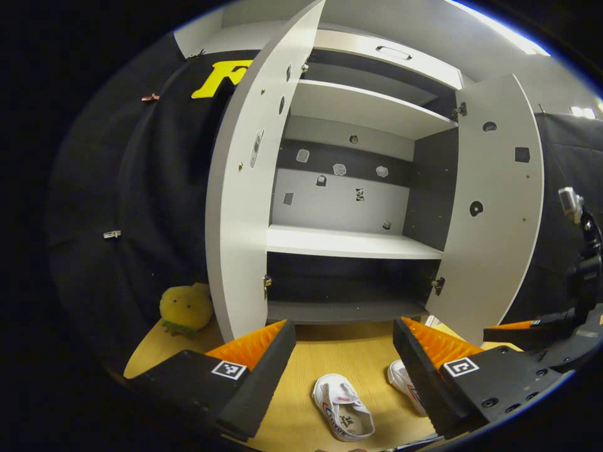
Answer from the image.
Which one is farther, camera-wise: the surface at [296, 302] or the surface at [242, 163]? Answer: the surface at [296, 302]
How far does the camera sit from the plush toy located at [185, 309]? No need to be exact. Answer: 460mm
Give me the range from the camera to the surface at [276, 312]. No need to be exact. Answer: 435mm
